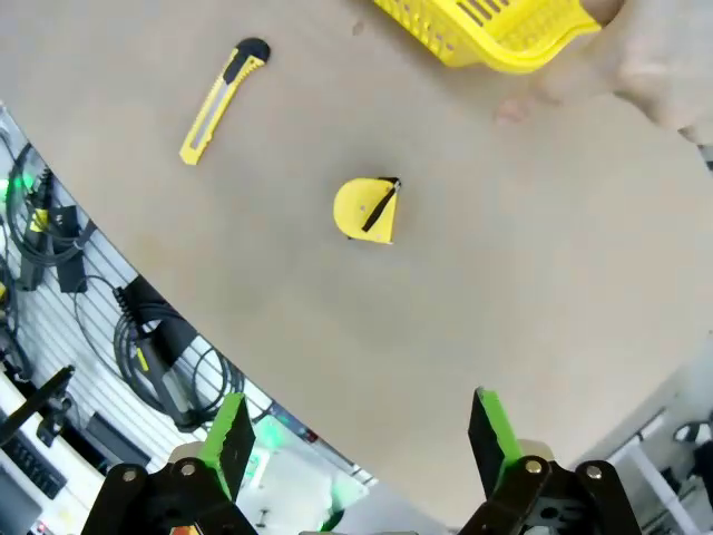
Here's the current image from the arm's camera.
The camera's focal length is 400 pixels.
> how much behind the spot at 586,401 is the spot at 254,494
10.3 centimetres
> Tell me the distance from the camera to the tape measure at pixel 365,211.
37.4 centimetres
> Check: the spot at 352,268 nearer than 20 centimetres to camera?
no
